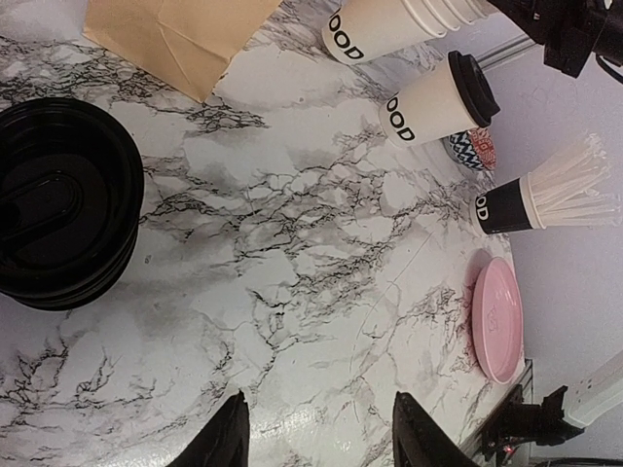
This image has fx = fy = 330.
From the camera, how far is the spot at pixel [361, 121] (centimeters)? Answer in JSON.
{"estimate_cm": 34.1}
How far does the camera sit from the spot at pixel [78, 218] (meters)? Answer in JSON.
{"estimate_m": 0.118}
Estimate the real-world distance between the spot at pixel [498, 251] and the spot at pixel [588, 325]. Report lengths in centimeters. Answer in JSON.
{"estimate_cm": 29.6}
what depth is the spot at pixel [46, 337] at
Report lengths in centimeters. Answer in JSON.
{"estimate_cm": 13.0}
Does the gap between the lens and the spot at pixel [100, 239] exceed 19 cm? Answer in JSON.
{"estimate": false}
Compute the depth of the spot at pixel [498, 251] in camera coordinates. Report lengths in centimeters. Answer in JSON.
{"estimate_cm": 54.3}
